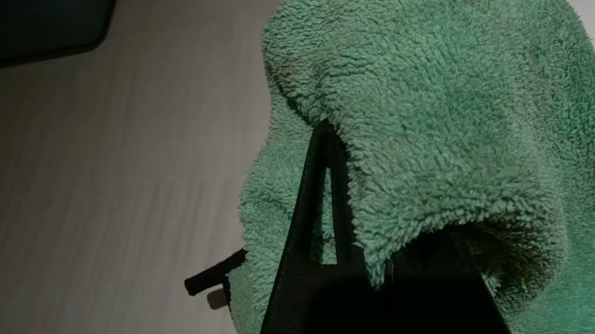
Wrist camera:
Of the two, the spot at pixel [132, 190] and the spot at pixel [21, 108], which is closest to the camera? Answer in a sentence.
It's the spot at pixel [132, 190].
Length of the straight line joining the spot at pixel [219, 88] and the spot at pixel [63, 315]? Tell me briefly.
~6.4 inches
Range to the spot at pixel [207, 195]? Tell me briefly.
10.6 inches from the camera.
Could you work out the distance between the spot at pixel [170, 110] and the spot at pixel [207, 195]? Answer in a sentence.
It comes to 2.9 inches.
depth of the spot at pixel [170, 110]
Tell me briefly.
About 12.0 inches.
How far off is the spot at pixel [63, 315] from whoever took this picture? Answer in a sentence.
Its depth is about 10.5 inches.
